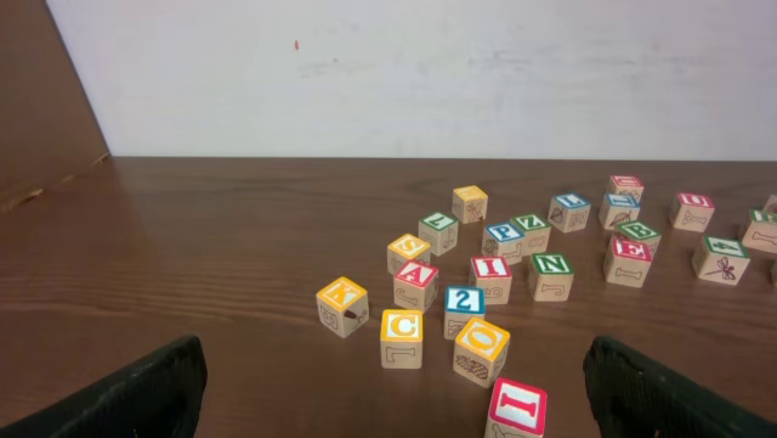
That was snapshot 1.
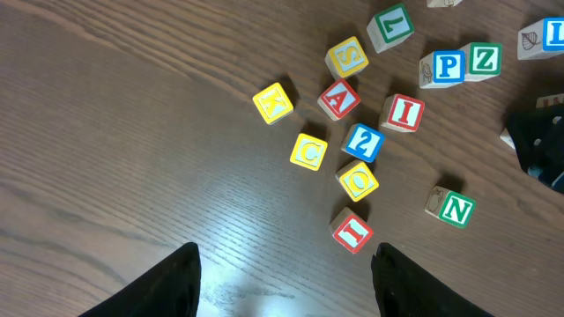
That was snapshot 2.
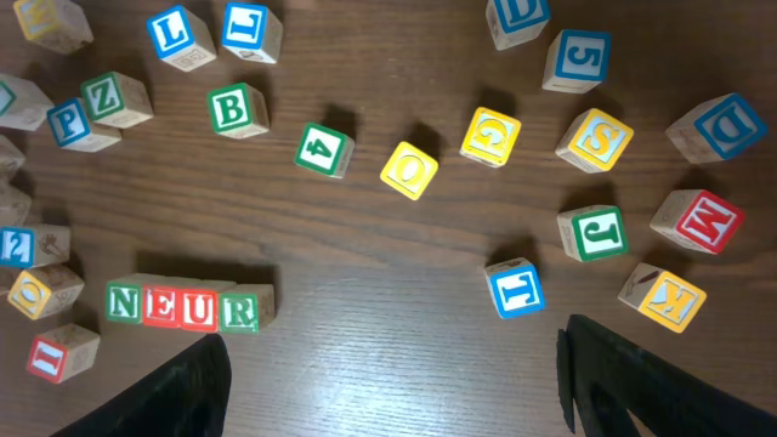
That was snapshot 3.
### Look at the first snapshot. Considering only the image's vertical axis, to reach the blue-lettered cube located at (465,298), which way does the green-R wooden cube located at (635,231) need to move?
down

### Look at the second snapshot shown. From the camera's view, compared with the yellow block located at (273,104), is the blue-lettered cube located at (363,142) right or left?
right

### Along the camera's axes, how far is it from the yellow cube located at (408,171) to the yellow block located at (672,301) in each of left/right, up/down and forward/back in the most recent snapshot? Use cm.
right: 16.4 centimeters; down: 8.2 centimeters; back: 1.8 centimeters

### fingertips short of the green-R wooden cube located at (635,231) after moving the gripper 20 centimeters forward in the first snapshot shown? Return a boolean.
true

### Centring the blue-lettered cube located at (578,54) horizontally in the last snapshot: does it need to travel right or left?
left

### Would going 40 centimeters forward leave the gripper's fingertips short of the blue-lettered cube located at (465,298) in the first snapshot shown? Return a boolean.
false

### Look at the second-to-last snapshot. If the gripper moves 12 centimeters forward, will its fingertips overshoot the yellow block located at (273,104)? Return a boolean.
false

